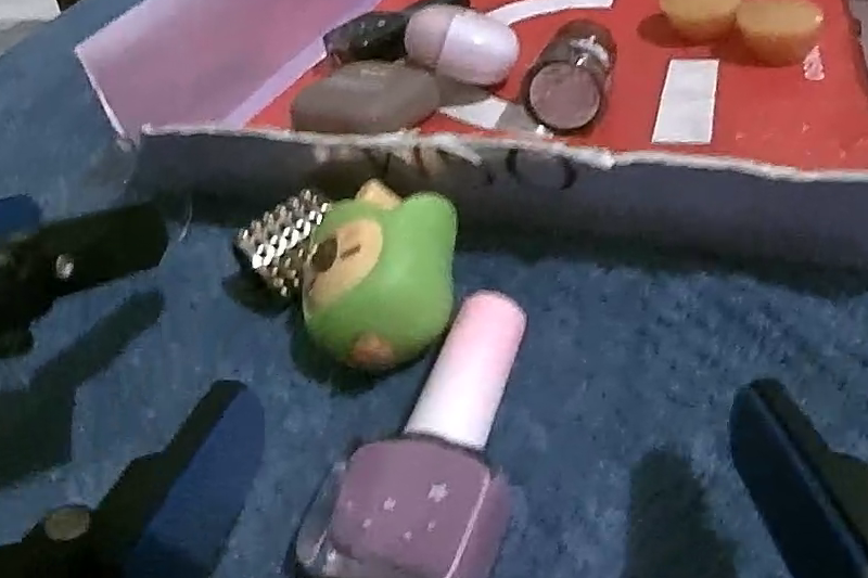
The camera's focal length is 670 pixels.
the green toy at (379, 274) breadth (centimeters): 3.6
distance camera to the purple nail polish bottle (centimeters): 11.2
